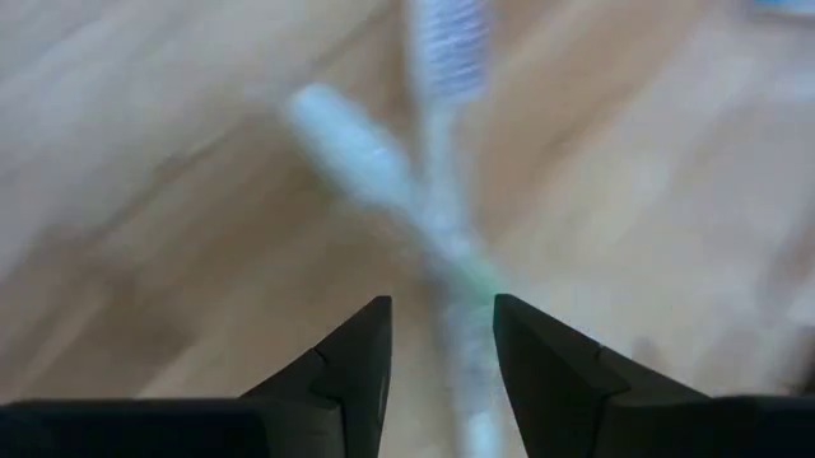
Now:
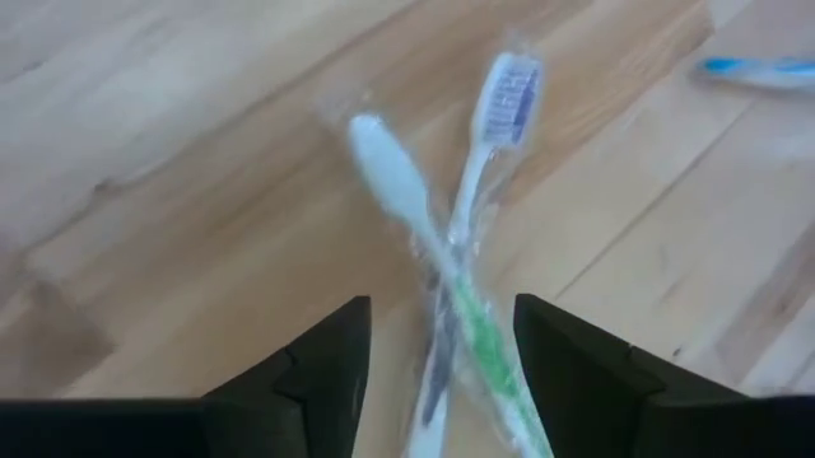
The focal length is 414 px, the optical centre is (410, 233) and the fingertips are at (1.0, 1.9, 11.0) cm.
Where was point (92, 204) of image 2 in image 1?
[155, 184]
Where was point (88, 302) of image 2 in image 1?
[161, 292]
